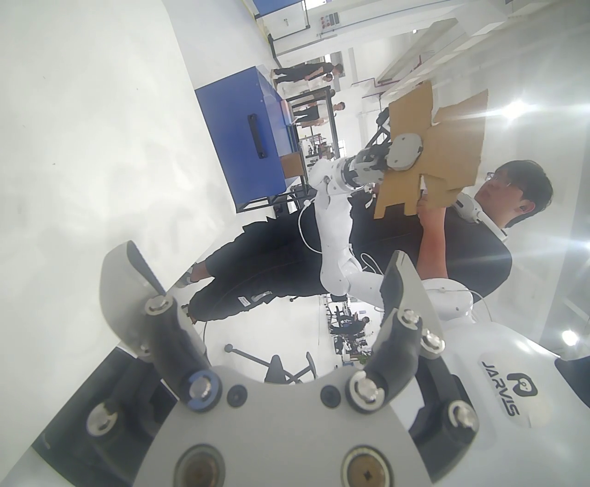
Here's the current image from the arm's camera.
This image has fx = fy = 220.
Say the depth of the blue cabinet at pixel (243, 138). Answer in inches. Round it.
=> ~29 in
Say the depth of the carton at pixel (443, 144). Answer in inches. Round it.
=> ~11 in
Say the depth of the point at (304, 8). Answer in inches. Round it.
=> ~170 in
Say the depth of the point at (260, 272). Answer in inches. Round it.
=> ~38 in
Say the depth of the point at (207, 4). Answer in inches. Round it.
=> ~93 in
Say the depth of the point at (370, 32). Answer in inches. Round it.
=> ~174 in
